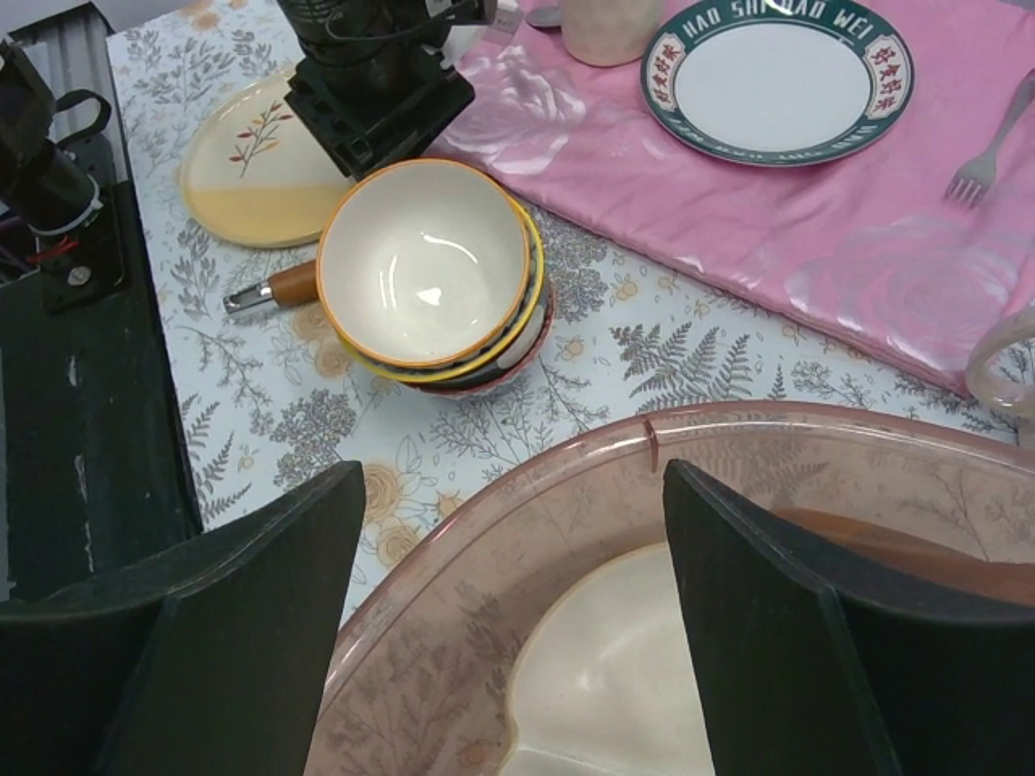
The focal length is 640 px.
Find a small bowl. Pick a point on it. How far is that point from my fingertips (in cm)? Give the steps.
Where the fingertips would meet: at (512, 476), depth ≈ 14.9 cm
Small bowl: at (422, 257), depth ≈ 35.6 cm
Forward = object depth − fingertip depth = 35.6 − 14.9 = 20.7 cm
Right of the fingertips ≈ -5.2 cm
Down from the fingertips ≈ -9.6 cm
Straight-line distance = √(forward² + right² + down²) = √(20.7² + (-5.2)² + (-9.6)²) = 23.4 cm
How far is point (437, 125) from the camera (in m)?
0.423
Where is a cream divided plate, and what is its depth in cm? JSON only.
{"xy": [602, 695], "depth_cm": 30.3}
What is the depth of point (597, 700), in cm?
30.2
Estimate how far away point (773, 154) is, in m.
0.459
